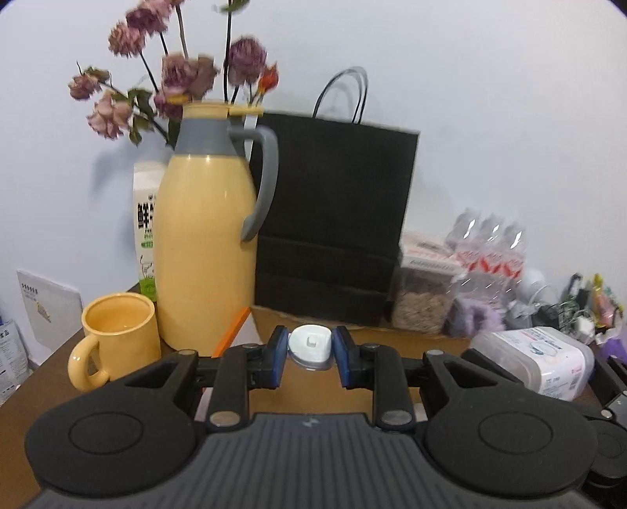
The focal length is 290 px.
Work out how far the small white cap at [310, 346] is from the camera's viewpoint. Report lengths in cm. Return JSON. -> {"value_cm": 13.3}
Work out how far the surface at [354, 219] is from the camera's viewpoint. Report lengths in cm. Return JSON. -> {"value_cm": 44.4}
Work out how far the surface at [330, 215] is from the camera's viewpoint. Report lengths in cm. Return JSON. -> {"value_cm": 44.8}
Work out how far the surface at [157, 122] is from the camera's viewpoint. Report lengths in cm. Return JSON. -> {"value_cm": 40.7}
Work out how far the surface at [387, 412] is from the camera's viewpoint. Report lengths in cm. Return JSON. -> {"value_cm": 6.2}
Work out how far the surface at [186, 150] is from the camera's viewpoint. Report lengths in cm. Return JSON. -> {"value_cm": 29.1}
